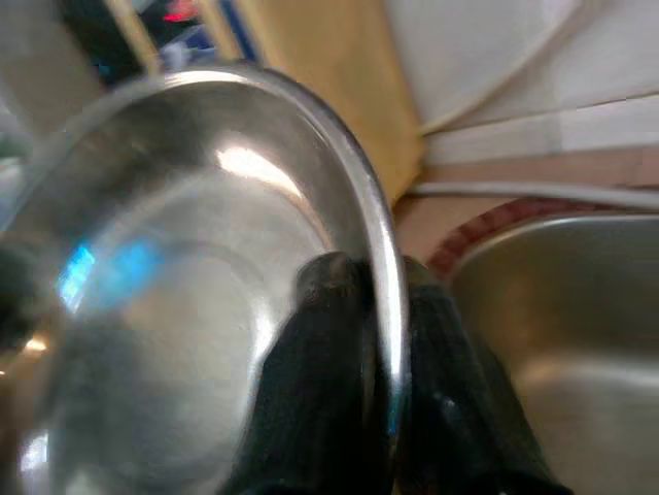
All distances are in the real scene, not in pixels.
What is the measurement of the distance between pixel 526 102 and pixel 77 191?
1.113 ft

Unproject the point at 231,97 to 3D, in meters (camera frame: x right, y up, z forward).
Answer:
(-0.028, 0.043, 0.122)

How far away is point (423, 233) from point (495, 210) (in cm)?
5.7

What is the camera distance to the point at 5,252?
0.153 m

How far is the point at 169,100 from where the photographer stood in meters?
0.139

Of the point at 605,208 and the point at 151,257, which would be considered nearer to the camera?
the point at 151,257

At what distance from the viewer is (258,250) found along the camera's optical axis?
0.437ft

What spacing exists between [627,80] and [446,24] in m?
0.146

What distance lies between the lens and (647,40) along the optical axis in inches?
11.04

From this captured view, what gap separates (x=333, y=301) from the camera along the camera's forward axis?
0.069 m

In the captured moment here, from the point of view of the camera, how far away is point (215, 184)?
5.95 inches

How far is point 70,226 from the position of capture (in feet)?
0.524

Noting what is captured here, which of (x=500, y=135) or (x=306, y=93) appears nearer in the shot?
(x=306, y=93)

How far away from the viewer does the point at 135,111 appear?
14.6cm

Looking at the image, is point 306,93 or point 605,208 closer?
point 306,93

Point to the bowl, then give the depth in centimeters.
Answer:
(185, 310), 14.2 centimeters

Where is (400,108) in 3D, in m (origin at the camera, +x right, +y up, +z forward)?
(0.065, 0.119, 0.367)

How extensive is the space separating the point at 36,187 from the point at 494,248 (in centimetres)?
27.9
